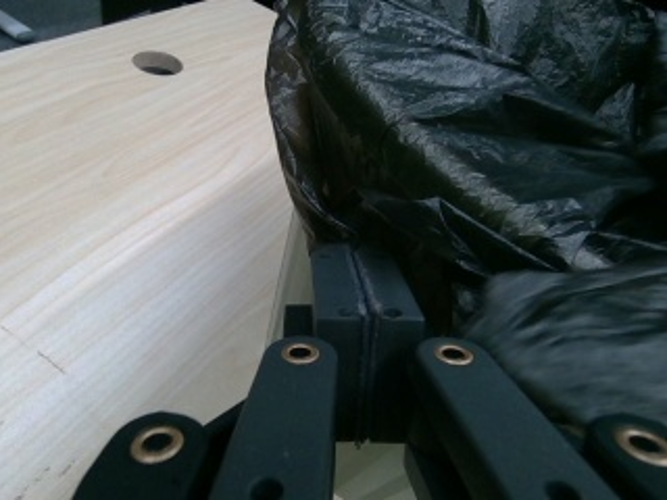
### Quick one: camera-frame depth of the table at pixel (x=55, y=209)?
0.297m

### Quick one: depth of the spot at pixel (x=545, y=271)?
0.104m

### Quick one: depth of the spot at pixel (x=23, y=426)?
0.207m

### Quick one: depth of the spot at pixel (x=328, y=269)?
0.101m

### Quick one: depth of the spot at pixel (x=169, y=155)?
0.369m

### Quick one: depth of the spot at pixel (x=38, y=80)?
0.384m

